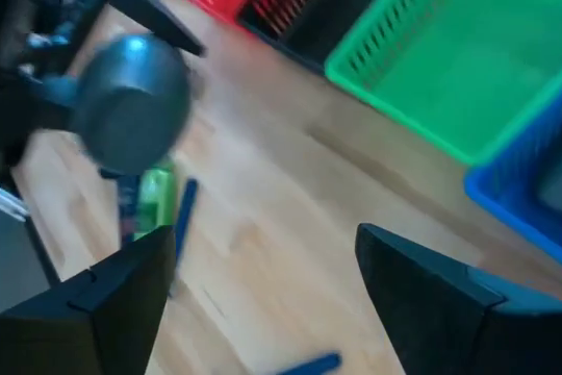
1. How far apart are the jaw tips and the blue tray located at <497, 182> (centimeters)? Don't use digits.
Fifteen centimetres.
